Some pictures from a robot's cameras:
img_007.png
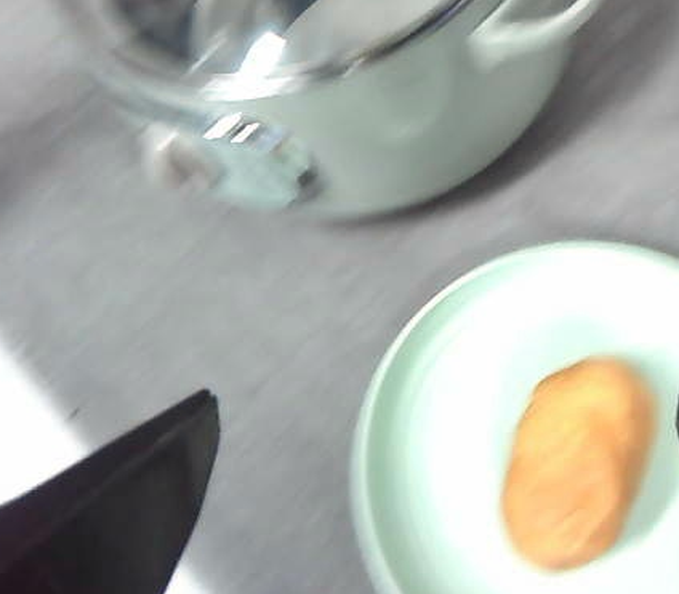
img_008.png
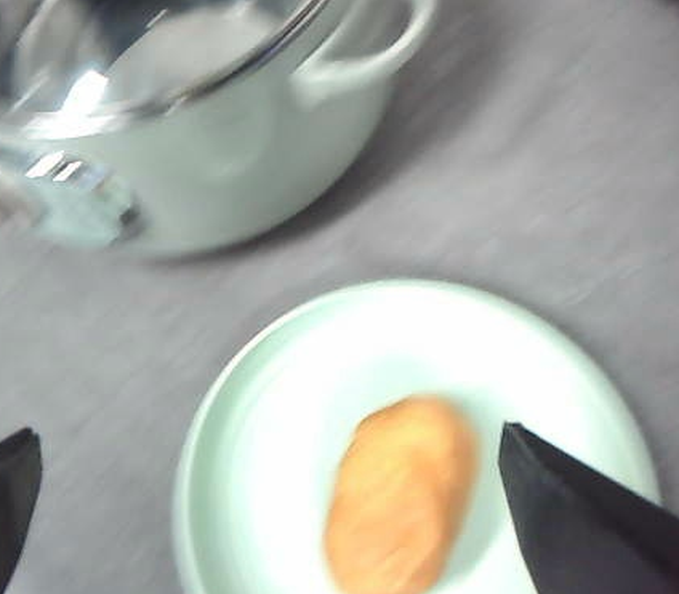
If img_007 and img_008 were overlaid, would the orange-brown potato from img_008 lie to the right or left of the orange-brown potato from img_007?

left

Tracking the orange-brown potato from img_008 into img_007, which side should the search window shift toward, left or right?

right

